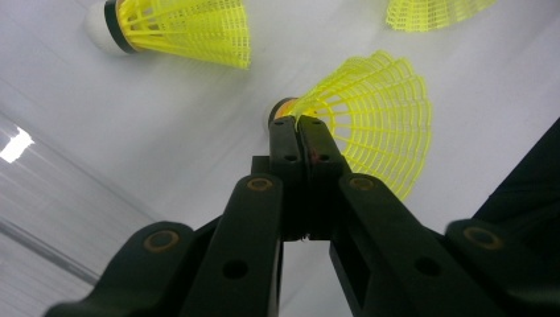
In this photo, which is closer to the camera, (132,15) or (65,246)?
(132,15)

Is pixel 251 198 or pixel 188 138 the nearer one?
pixel 251 198

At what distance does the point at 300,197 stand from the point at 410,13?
164mm

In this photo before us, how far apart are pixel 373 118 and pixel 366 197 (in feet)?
0.357

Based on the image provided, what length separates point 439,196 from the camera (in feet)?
0.708

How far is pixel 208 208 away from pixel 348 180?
125mm

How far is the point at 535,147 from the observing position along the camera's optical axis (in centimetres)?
27.4

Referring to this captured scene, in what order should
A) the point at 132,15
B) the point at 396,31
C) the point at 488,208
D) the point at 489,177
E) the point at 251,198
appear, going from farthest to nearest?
the point at 488,208, the point at 489,177, the point at 396,31, the point at 132,15, the point at 251,198

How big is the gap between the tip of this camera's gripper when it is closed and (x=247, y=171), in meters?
0.085

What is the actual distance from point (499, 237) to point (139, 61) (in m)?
0.182

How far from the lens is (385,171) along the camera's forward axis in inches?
6.97

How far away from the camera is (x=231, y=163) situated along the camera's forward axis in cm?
18.5

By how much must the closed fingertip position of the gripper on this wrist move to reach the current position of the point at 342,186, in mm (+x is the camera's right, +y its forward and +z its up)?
(13, -27, -13)

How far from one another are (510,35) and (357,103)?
0.448 ft

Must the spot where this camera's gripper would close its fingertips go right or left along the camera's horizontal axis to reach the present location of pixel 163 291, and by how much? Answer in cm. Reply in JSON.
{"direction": "left", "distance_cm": 2.5}

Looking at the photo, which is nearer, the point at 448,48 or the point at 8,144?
the point at 8,144

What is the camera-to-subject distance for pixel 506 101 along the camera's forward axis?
0.214 metres

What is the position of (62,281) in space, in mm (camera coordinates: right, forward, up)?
(-135, 177, -77)

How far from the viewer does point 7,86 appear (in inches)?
6.15

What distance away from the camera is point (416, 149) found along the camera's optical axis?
17.5 cm

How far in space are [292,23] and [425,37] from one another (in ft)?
0.307

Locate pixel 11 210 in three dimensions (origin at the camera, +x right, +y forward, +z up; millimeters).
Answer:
(-157, 166, -30)

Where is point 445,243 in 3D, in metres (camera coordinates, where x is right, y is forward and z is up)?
(0.037, 0.063, -0.019)

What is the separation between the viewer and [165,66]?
0.169 m

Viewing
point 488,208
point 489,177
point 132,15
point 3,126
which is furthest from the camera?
point 488,208

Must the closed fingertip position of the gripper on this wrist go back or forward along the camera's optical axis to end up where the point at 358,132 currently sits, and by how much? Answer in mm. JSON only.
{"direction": "forward", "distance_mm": 69}

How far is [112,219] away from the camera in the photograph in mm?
177
